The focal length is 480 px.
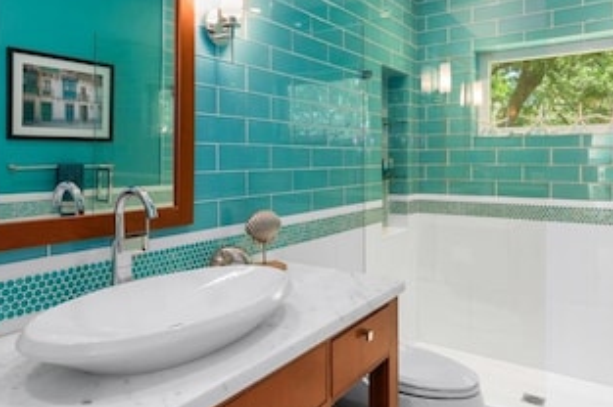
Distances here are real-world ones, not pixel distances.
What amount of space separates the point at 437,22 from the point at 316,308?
101 inches

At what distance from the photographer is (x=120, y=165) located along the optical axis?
4.73 feet

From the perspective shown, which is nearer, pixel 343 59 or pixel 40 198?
pixel 40 198

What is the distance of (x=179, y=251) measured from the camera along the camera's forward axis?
1.66 meters

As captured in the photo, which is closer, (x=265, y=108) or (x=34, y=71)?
(x=34, y=71)

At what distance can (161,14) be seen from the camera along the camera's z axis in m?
1.53

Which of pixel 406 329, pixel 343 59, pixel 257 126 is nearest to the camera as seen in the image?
pixel 257 126

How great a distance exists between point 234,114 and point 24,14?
825mm

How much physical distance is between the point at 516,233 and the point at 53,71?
8.26 feet

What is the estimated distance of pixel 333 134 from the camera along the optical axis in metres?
2.48

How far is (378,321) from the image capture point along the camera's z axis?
1576 millimetres

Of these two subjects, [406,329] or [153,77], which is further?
[406,329]

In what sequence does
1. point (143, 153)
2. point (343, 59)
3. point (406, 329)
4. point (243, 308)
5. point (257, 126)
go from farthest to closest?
point (406, 329) > point (343, 59) > point (257, 126) > point (143, 153) > point (243, 308)

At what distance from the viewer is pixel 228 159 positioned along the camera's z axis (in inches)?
72.6

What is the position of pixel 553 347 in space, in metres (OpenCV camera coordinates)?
(1.42, 0.81, 2.95)

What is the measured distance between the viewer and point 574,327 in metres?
2.90

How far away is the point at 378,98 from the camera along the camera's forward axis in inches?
114

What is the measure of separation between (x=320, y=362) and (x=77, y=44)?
3.57 feet

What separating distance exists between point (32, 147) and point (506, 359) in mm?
2668

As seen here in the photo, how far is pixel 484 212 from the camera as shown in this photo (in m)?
3.01

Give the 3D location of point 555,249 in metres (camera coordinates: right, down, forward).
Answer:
(1.44, 0.25, 2.92)

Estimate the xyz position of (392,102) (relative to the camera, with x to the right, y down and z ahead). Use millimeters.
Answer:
(550, -668, 3128)

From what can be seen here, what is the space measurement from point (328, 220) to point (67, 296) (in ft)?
4.47
